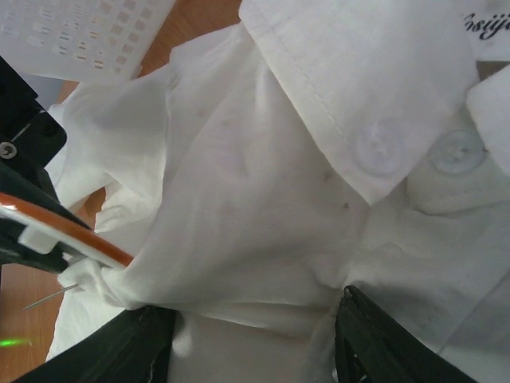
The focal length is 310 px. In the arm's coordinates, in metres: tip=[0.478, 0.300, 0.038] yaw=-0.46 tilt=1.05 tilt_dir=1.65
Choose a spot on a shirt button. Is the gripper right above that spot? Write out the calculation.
Shirt button: pixel (457, 152)
Going straight down, the gripper lands at: (259, 296)
Error right in the image ≈ 0.056 m
Error up in the image ≈ 0.038 m
Image right, in the arm's axes = (cos(yaw), sin(yaw)) = (cos(-0.46), sin(-0.46)) = (0.896, -0.444)
Image up, in the arm's axes = (-sin(yaw), cos(yaw)) = (0.444, 0.896)
Move = error right · image right + error up · image up = 0.056 · (0.896, -0.444) + 0.038 · (0.444, 0.896) = (0.067, 0.009) m
Goal = tip + move = (0.478, 0.300) + (0.067, 0.009) = (0.545, 0.309) m
Length of the move = √(0.067² + 0.009²) = 0.068 m
Lined up (within 0.02 m)? 0.068 ≥ 0.02, so no
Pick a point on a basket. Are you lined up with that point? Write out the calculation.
Basket: pixel (96, 41)
Going straight down, the gripper lands at: (259, 296)
Error right in the image ≈ -0.137 m
Error up in the image ≈ 0.180 m
Image right, in the arm's axes = (cos(yaw), sin(yaw)) = (cos(-0.46), sin(-0.46)) = (0.896, -0.444)
Image up, in the arm's axes = (-sin(yaw), cos(yaw)) = (0.444, 0.896)
Move = error right · image right + error up · image up = -0.137 · (0.896, -0.444) + 0.180 · (0.444, 0.896) = (-0.043, 0.222) m
Goal = tip + move = (0.478, 0.300) + (-0.043, 0.222) = (0.435, 0.522) m
Length of the move = √((-0.043)² + 0.222²) = 0.226 m
Lined up (within 0.02 m)? 0.226 ≥ 0.02, so no
